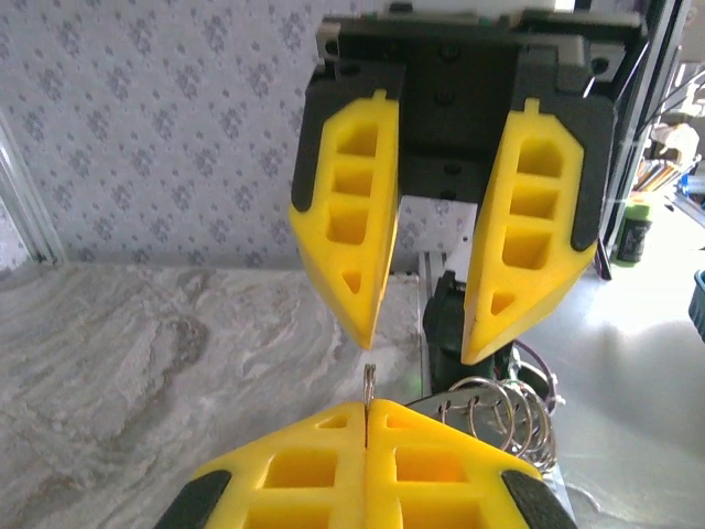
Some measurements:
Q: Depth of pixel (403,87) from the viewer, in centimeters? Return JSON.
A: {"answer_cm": 12.2}
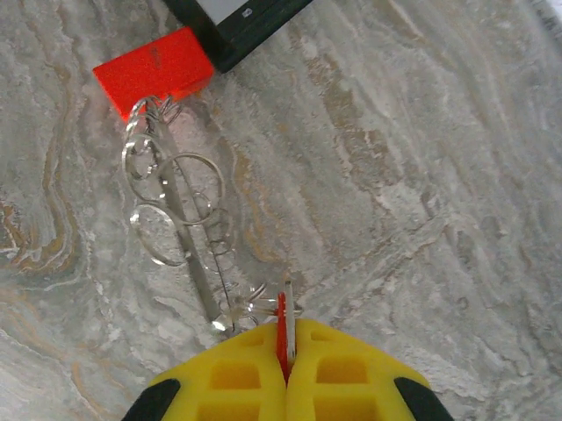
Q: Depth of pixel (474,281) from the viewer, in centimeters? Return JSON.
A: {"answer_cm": 32.6}
